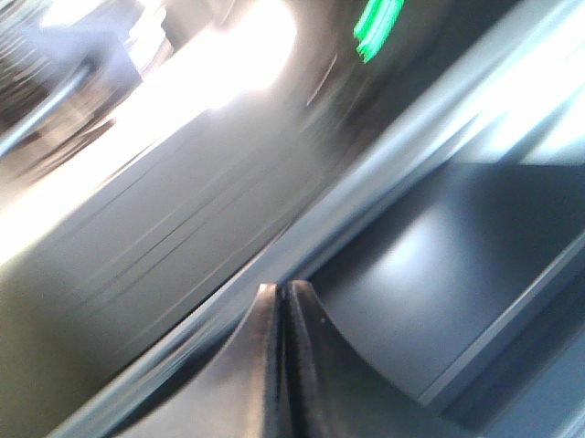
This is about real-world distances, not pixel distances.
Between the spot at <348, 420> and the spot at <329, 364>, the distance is 1.7 centimeters.
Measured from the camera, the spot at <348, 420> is 6.0 centimeters away.
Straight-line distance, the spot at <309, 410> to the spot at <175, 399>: 2.0 centimeters.
